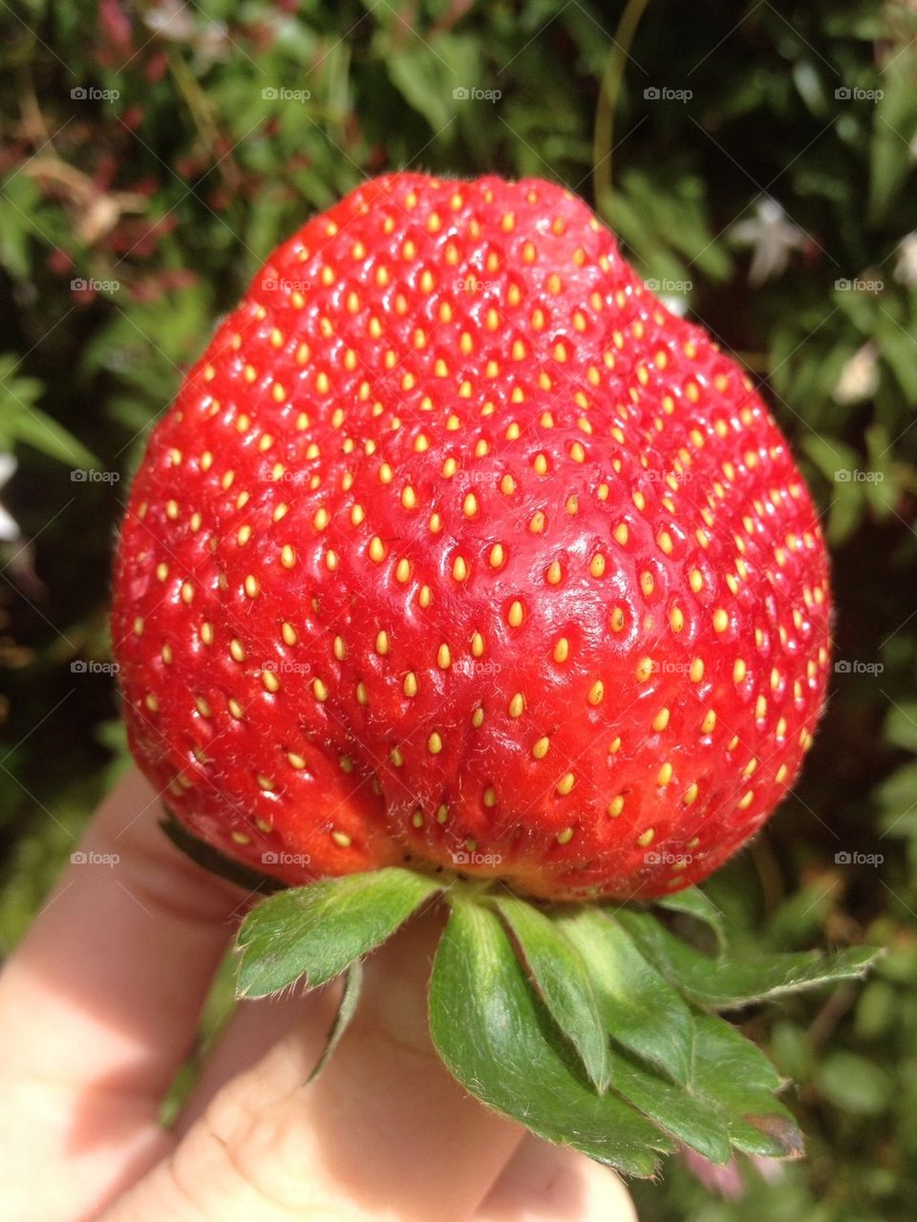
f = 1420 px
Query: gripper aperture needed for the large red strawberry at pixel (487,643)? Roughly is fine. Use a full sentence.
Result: The width across the large red strawberry at pixel (487,643) works out to 5 centimeters.
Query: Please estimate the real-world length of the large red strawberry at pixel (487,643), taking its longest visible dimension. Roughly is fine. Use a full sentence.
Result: The length of the large red strawberry at pixel (487,643) is about 7 centimeters.
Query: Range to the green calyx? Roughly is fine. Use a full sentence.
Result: The distance between the camera and the green calyx comes out to 10 centimeters.
